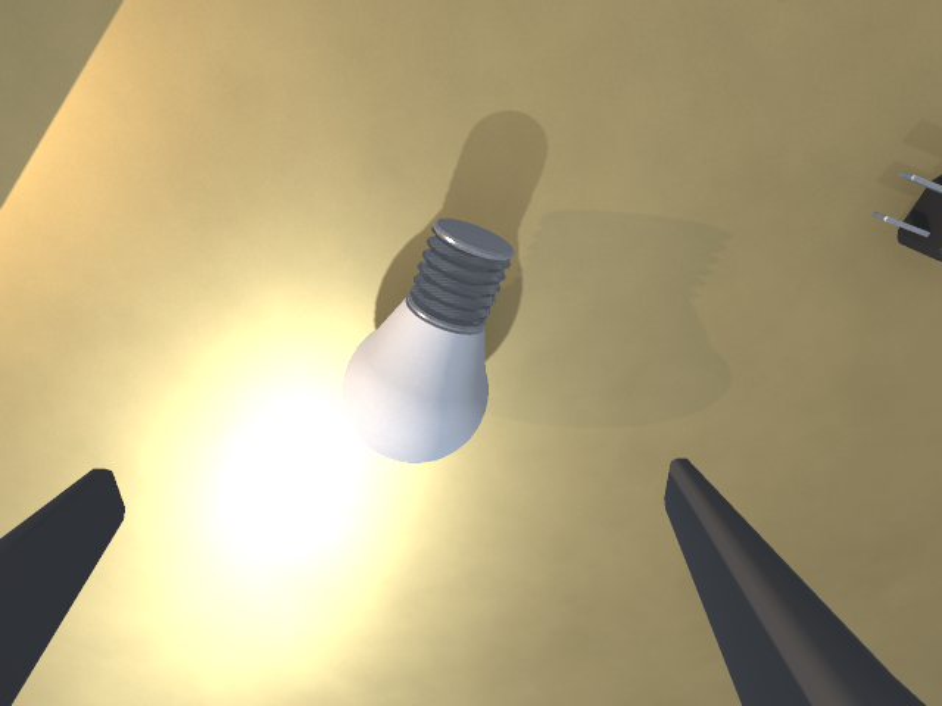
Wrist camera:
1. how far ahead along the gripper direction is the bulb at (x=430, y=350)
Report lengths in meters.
The bulb at (x=430, y=350): 0.064 m.
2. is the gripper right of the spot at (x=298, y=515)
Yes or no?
yes
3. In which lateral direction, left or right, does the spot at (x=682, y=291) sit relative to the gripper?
right
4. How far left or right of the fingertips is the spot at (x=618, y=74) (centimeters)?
6.0 cm to the right, approximately.
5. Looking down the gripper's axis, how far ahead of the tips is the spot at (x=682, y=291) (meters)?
Roughly 0.102 m.
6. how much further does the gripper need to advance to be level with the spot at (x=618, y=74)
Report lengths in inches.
Approximately 4.0 in.
